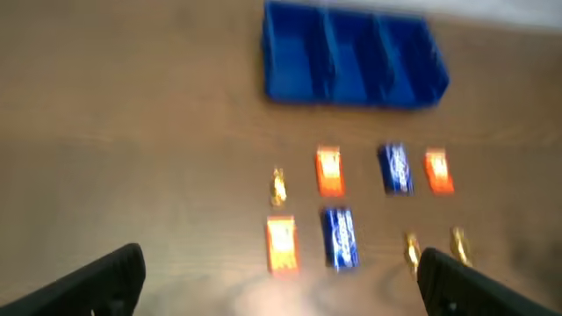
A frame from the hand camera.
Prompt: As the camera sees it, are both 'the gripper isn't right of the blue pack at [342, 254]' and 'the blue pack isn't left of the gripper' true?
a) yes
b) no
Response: a

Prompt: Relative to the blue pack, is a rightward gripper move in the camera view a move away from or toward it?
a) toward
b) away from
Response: a

